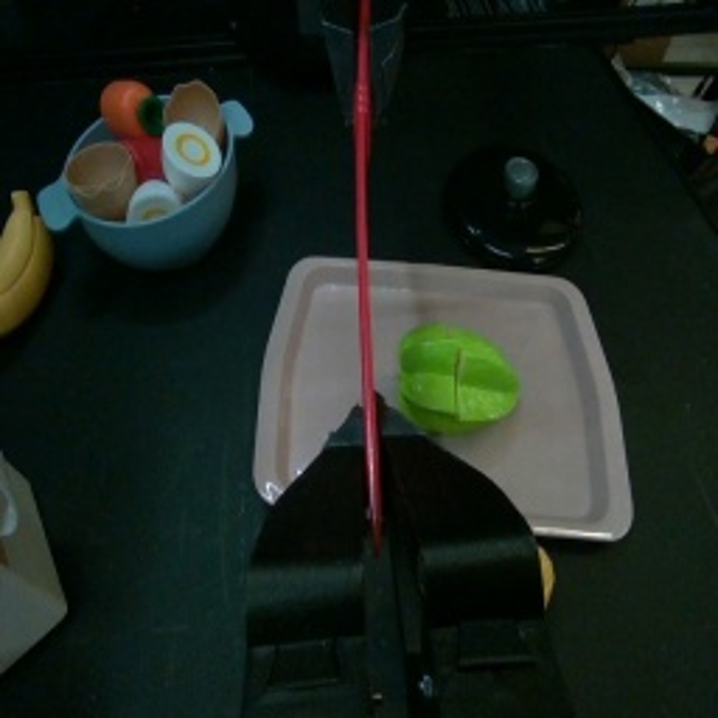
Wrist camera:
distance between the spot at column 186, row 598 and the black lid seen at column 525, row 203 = 0.316 m.
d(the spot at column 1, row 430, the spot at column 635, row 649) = 0.374 m.
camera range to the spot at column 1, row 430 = 0.269 m.
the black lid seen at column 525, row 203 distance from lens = 0.350 m.
